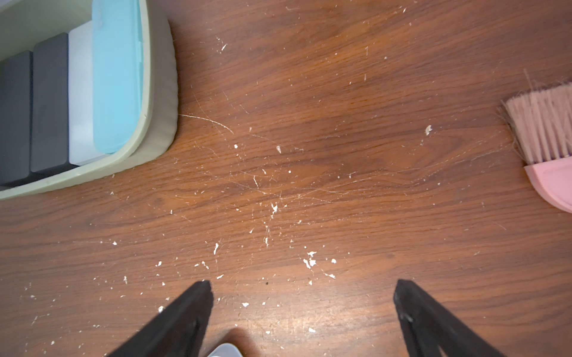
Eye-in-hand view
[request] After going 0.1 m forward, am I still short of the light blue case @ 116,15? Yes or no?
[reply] Yes.
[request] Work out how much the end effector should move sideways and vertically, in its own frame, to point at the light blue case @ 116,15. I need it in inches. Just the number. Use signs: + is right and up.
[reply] (-9.3, 5.9)
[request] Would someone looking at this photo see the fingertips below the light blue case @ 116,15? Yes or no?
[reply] Yes.
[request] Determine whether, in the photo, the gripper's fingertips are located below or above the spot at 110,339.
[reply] Above.
